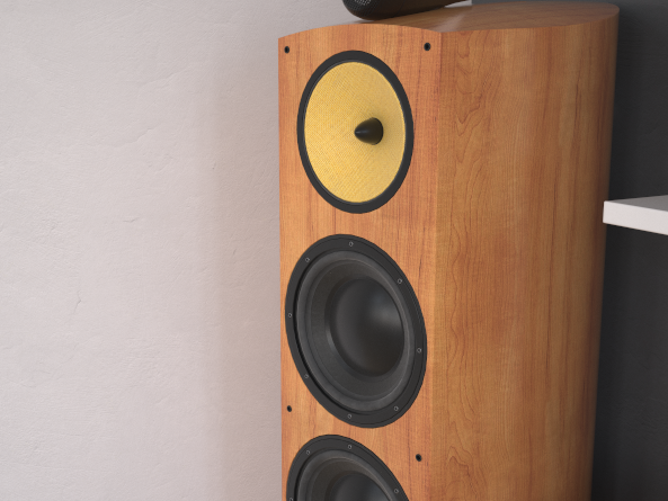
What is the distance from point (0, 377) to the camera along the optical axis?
1.31 meters

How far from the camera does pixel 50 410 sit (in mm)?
1350

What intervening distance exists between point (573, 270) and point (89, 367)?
660 millimetres

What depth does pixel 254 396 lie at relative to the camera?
59.4 inches

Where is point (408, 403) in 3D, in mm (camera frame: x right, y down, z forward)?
(79, 164, 1076)

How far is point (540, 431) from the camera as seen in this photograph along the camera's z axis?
1.15m

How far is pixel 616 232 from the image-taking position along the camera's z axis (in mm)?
1367

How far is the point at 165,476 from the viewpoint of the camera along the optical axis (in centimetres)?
146

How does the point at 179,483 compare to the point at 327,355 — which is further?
the point at 179,483

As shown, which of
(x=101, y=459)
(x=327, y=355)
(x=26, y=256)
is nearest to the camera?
(x=327, y=355)

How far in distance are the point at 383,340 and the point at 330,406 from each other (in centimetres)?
12

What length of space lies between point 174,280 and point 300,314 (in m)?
0.30

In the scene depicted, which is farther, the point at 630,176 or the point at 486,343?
the point at 630,176

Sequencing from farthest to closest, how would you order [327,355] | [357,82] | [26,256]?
1. [26,256]
2. [327,355]
3. [357,82]

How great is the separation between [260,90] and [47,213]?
0.35 meters

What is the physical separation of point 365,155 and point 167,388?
0.52 metres

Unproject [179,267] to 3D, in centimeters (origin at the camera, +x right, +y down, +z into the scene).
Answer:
(-22, 2, 141)

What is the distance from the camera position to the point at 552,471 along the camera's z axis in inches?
46.8

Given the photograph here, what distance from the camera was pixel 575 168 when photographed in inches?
44.6

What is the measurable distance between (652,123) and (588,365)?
1.04ft

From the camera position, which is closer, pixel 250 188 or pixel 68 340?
pixel 68 340

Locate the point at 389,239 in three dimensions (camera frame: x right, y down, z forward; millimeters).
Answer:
(58, -12, 1062)

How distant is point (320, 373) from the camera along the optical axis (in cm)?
118
